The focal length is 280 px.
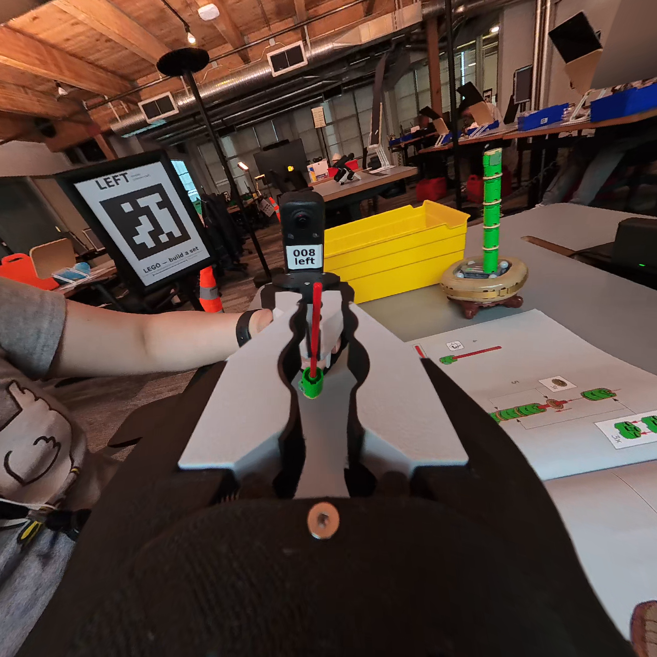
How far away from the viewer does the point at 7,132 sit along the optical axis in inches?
178.59

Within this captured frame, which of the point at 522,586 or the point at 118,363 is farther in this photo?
the point at 118,363

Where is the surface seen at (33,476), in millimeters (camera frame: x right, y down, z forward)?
(-275, 138, 256)

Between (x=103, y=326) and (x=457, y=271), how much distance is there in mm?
493

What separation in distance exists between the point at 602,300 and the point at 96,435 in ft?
7.061

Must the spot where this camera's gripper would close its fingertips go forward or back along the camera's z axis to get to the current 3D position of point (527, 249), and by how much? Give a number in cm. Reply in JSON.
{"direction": "forward", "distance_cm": 33.8}

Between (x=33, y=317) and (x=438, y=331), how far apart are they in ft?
1.622

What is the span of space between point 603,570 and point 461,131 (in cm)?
484.7

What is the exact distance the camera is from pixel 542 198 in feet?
8.732

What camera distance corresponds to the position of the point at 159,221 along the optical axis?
74.4 centimetres

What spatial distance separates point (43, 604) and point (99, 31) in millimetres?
5699

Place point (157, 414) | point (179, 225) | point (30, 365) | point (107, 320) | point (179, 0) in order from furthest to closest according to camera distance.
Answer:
point (179, 0)
point (179, 225)
point (157, 414)
point (107, 320)
point (30, 365)

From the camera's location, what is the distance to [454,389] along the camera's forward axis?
0.273ft

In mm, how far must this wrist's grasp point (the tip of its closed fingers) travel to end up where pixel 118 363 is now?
375

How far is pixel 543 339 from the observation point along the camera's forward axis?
0.981 ft

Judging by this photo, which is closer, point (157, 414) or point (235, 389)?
point (235, 389)

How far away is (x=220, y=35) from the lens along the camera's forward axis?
462.9cm

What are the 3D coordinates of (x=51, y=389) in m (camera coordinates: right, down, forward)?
(-2.252, 0.499, 2.239)

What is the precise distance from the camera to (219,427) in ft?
0.235

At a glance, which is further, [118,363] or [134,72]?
[134,72]

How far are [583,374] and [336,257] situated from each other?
1.073ft

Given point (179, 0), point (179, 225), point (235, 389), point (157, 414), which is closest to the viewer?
point (235, 389)

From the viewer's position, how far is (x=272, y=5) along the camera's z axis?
4.586 metres

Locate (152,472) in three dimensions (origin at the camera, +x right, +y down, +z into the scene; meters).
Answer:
(-0.039, 0.032, 0.062)

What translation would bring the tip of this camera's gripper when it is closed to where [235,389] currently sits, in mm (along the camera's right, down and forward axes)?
(-26, 32, -70)

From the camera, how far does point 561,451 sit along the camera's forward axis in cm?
19.3

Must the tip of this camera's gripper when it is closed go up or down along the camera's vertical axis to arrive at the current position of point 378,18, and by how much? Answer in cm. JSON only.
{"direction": "up", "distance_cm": 541.6}
